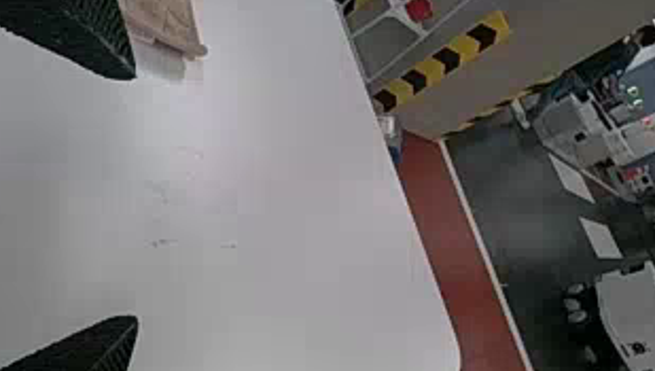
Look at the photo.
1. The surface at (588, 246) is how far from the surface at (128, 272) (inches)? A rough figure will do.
About 245 inches, straight-line.
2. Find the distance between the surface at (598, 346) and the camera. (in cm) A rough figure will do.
The surface at (598, 346) sits about 350 centimeters away.
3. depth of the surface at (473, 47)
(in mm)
2208 millimeters, roughly.
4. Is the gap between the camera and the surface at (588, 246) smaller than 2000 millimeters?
Nope.
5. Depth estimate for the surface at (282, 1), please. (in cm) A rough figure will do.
Maybe 52 centimeters.
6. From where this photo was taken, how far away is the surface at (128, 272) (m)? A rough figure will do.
It's 0.25 meters away.
